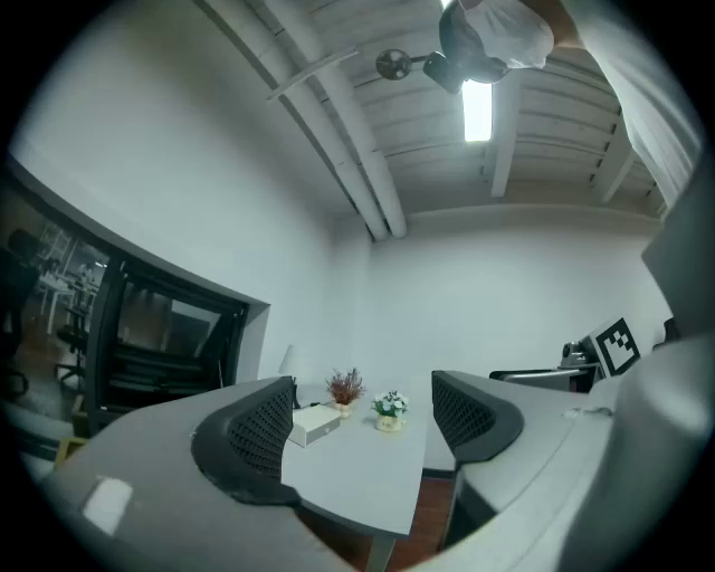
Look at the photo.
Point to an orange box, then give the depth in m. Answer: Not in the image
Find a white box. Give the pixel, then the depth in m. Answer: (314, 426), 0.5 m
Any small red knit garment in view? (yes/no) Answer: No
